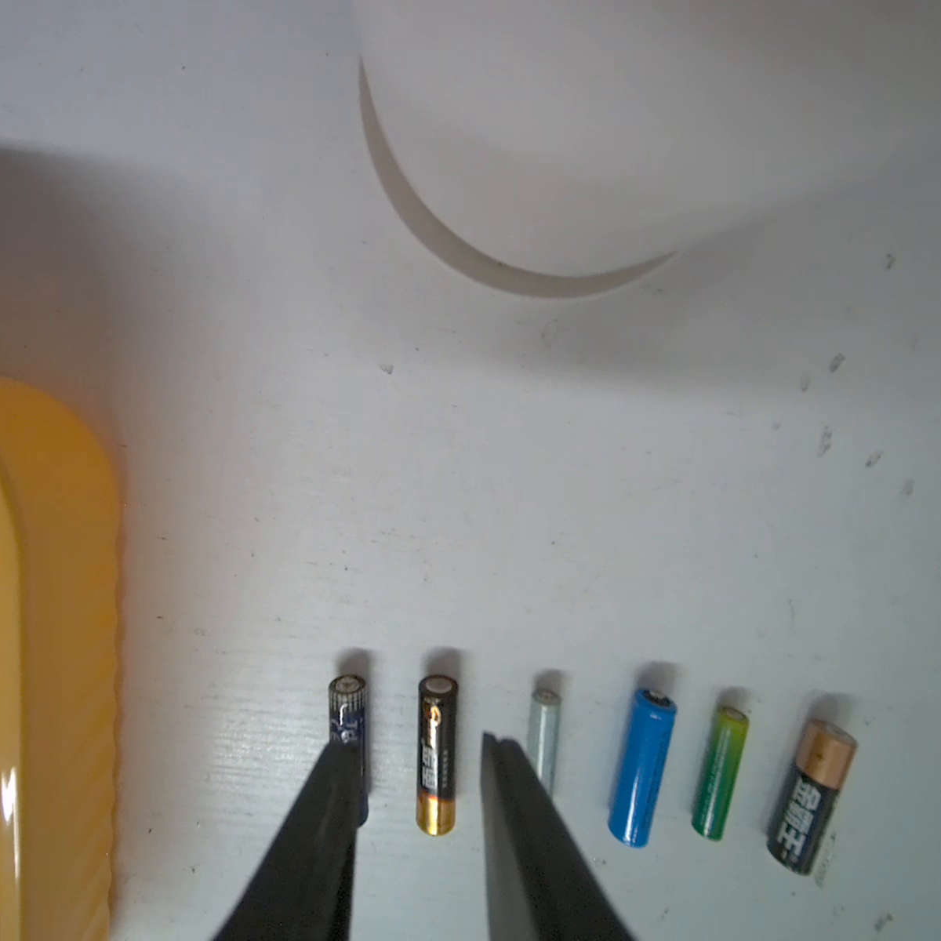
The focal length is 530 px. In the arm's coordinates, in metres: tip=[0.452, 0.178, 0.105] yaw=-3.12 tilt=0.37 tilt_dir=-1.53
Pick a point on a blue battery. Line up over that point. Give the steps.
Blue battery: at (651, 723)
Going straight down, the gripper lands at: (417, 595)
Offset right in the image ≈ 0.079 m
Offset up in the image ≈ -0.037 m
Image right, in the arm's axes = (cos(yaw), sin(yaw)) = (cos(-3.12), sin(-3.12)) = (-1.000, -0.022)
Image up, in the arm's axes = (-sin(yaw), cos(yaw)) = (0.022, -1.000)
Move = offset right × image right + offset up × image up = 0.079 × (-1.000, -0.022) + (-0.037) × (0.022, -1.000) = (-0.080, 0.035) m
New position = tip + move = (0.452, 0.178) + (-0.080, 0.035) = (0.372, 0.213) m
Distance to move = √((-0.080)² + 0.035²) = 0.087 m
Lined up already (within 0.02 m)? 0.087 ≥ 0.02, so no
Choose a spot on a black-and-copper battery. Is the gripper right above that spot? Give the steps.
Black-and-copper battery: at (823, 756)
Going straight down, the gripper lands at: (417, 595)
Offset right in the image ≈ 0.141 m
Offset up in the image ≈ -0.049 m
Image right, in the arm's axes = (cos(yaw), sin(yaw)) = (cos(-3.12), sin(-3.12)) = (-1.000, -0.022)
Image up, in the arm's axes = (-sin(yaw), cos(yaw)) = (0.022, -1.000)
Move = offset right × image right + offset up × image up = 0.141 × (-1.000, -0.022) + (-0.049) × (0.022, -1.000) = (-0.142, 0.046) m
New position = tip + move = (0.452, 0.178) + (-0.142, 0.046) = (0.310, 0.224) m
Distance to move = √((-0.142)² + 0.046²) = 0.149 m
Lined up (within 0.02 m)? 0.149 ≥ 0.02, so no
